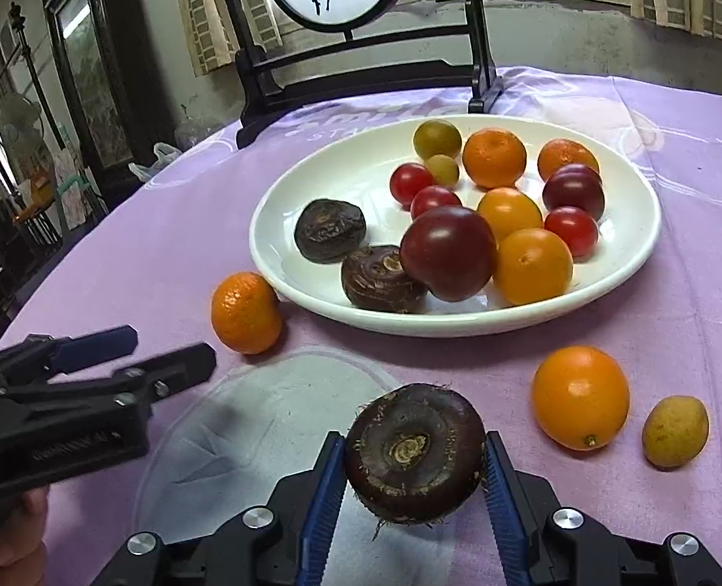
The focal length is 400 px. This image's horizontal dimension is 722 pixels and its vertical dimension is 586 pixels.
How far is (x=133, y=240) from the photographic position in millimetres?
396

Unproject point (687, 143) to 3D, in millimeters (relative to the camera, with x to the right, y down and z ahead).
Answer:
(298, -157, 270)

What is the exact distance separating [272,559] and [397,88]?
527 millimetres

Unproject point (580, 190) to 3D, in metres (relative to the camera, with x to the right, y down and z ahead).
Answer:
(0.121, -0.061, 0.198)

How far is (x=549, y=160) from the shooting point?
23.8 cm

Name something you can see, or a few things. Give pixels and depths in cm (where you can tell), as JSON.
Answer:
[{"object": "clear plastic dish", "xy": [255, 419]}, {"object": "white oval plate", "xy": [281, 235], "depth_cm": 25.8}, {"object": "dark water chestnut", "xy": [414, 462]}, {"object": "mandarin", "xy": [246, 311], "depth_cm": 19.4}, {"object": "small yellow fruit", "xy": [675, 431], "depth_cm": 10.1}]

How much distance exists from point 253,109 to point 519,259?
0.538m

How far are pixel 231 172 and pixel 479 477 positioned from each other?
1.448 feet

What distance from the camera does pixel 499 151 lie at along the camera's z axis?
249 millimetres

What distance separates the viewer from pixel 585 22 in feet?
2.385

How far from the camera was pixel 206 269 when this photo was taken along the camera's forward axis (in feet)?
0.981

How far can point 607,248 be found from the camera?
19.5 cm

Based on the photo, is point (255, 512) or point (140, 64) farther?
point (140, 64)

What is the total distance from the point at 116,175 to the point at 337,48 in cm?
154.6

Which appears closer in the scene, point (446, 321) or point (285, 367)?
point (446, 321)

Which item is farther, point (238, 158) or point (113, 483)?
point (238, 158)

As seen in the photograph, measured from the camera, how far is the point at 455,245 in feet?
0.517

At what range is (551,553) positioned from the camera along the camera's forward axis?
60 millimetres
